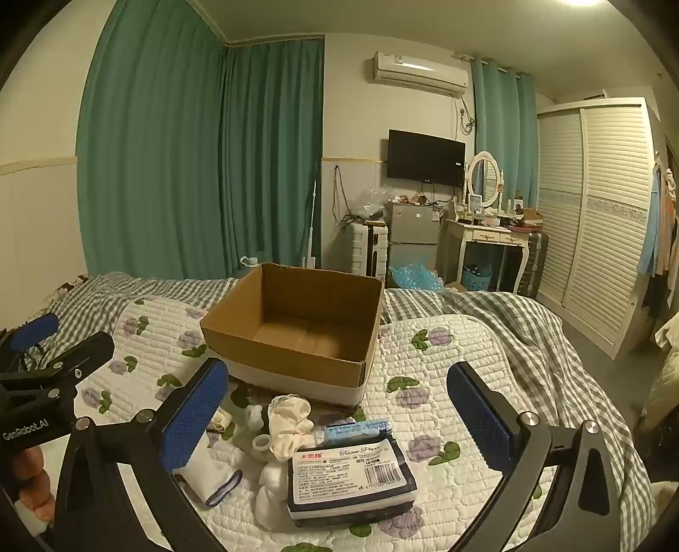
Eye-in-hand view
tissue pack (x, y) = (350, 476)
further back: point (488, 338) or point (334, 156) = Point (334, 156)
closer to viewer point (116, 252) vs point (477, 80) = Point (116, 252)
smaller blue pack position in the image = (357, 429)
